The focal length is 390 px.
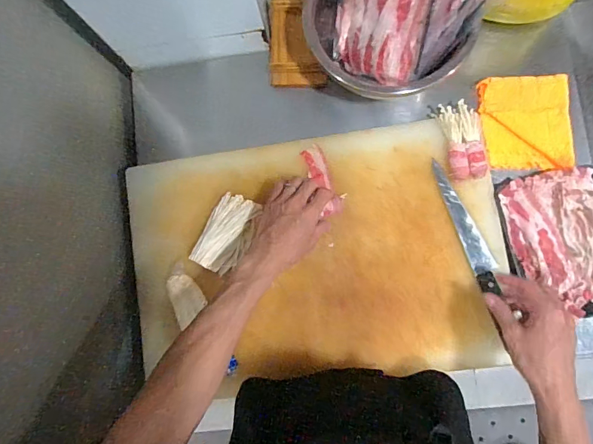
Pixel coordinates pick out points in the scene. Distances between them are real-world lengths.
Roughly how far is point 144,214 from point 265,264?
0.26 meters

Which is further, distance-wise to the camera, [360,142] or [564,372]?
[360,142]

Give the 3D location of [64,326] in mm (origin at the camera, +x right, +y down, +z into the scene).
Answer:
(-309, 139, 526)

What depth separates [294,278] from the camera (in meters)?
0.63

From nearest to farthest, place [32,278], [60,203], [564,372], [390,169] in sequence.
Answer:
[564,372] → [32,278] → [60,203] → [390,169]

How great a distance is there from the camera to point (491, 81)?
63.6 centimetres

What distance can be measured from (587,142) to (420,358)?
1.493 feet

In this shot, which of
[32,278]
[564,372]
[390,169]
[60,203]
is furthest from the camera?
[390,169]

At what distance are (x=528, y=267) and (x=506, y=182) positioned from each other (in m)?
0.14

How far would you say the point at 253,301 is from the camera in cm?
49.1

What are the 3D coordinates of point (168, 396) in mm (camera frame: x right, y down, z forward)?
(-130, 178, 401)

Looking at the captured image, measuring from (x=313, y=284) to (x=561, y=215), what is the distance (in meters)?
0.39

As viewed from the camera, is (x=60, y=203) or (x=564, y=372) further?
(x=60, y=203)

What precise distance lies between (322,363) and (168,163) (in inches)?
15.90

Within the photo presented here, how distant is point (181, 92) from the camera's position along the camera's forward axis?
2.518 feet

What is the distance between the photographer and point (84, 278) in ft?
1.90

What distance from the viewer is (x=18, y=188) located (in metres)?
0.50

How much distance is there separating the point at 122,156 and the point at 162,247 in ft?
0.61

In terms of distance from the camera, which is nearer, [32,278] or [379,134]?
[32,278]

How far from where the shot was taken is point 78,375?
0.52 metres

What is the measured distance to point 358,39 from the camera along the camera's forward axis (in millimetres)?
612

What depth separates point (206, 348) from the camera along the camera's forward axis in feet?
1.45

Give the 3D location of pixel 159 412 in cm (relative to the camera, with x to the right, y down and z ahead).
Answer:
(-13.5, 18.8, 39.1)
